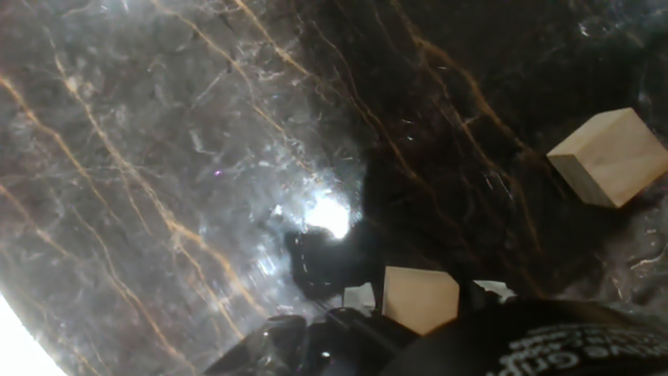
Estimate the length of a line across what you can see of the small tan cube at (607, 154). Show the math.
Real size ≈ 3.8 cm
Edges: (583, 124), (637, 192)
Size in the image = √((637 - 583)² + (192 - 124)²) = 87 px
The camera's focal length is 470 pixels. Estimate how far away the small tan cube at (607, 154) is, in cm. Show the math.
Distance = focal length · real size / size in the image = 470 · 3.8 / 87 = 20.5 cm
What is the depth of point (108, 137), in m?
0.229
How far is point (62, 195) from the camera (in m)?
0.231
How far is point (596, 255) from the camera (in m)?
0.227
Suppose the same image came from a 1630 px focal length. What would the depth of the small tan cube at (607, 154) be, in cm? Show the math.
Distance = focal length · real size / size in the image = 1630 · 3.8 / 87 = 71.2 cm
